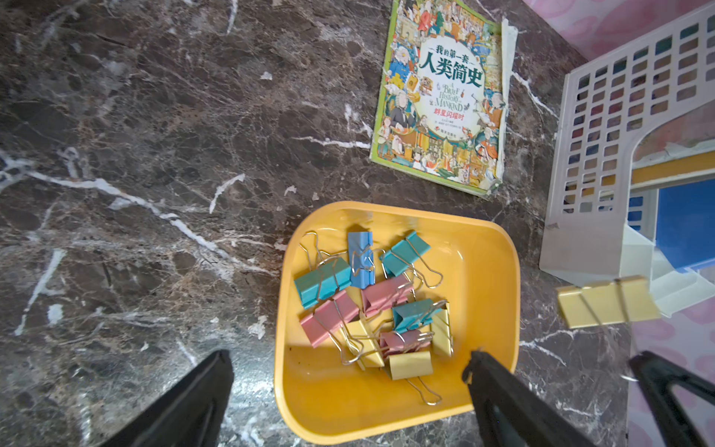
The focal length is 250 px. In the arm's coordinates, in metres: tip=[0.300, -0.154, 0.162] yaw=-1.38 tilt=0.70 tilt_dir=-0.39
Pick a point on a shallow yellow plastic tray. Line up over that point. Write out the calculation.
Shallow yellow plastic tray: at (339, 404)
Spot straight below the gripper: (281, 297)
Offset right in the image ≈ 0.040 m
Offset up in the image ≈ -0.076 m
Image right, in the arm's axes = (cos(yaw), sin(yaw)) = (cos(-1.38), sin(-1.38)) = (0.190, -0.982)
Image up, in the arm's axes = (-sin(yaw), cos(yaw)) = (0.982, 0.190)
Move = offset right × image right + offset up × image up = 0.040 × (0.190, -0.982) + (-0.076) × (0.982, 0.190) = (-0.067, -0.054) m
Target = tip + move = (0.300, -0.154) + (-0.067, -0.054) = (0.233, -0.208) m
Length of the move = √((-0.067)² + (-0.054)²) = 0.086 m
Lined up before moving (within 0.02 m)? 0.086 ≥ 0.02, so no
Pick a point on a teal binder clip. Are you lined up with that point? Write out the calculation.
Teal binder clip: at (413, 314)
Spot straight below the gripper: (281, 297)
Offset right in the image ≈ 0.129 m
Offset up in the image ≈ -0.022 m
Image right, in the arm's axes = (cos(yaw), sin(yaw)) = (cos(-1.38), sin(-1.38)) = (0.190, -0.982)
Image up, in the arm's axes = (-sin(yaw), cos(yaw)) = (0.982, 0.190)
Move = offset right × image right + offset up × image up = 0.129 × (0.190, -0.982) + (-0.022) × (0.982, 0.190) = (0.003, -0.131) m
Target = tip + move = (0.300, -0.154) + (0.003, -0.131) = (0.303, -0.285) m
Length of the move = √(0.003² + (-0.131)²) = 0.131 m
Lined up (within 0.02 m)? 0.131 ≥ 0.02, so no
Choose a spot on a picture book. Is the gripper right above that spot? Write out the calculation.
Picture book: at (440, 120)
Spot straight below the gripper: (281, 297)
Offset right in the image ≈ 0.183 m
Offset up in the image ≈ 0.187 m
Image right, in the arm's axes = (cos(yaw), sin(yaw)) = (cos(-1.38), sin(-1.38)) = (0.190, -0.982)
Image up, in the arm's axes = (-sin(yaw), cos(yaw)) = (0.982, 0.190)
Move = offset right × image right + offset up × image up = 0.183 × (0.190, -0.982) + 0.187 × (0.982, 0.190) = (0.218, -0.144) m
Target = tip + move = (0.300, -0.154) + (0.218, -0.144) = (0.518, -0.298) m
Length of the move = √(0.218² + (-0.144)²) = 0.261 m
Lined up (within 0.02 m)? 0.261 ≥ 0.02, so no
